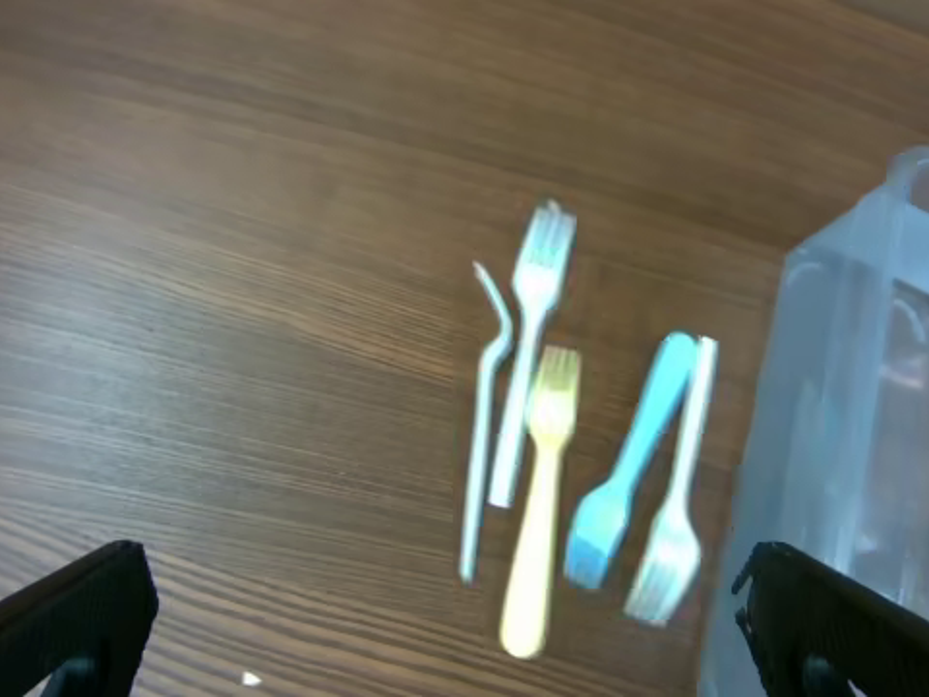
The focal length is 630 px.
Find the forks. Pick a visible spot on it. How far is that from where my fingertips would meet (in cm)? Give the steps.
Where the fingertips would meet: at (446, 571), depth: about 9.5 cm
Forks: at (544, 486), depth: about 33.3 cm
Forward = object depth - fingertip depth = 33.3 - 9.5 = 23.8 cm
Right of the fingertips: about 5.0 cm
Down from the fingertips: about 3.9 cm
Total distance = sqrt(forward^2 + right^2 + down^2) = sqrt(23.8^2 + 5.0^2 + 3.9^2) = 24.6 cm
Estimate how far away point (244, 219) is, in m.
0.350
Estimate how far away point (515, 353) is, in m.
0.354
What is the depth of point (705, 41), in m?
0.447
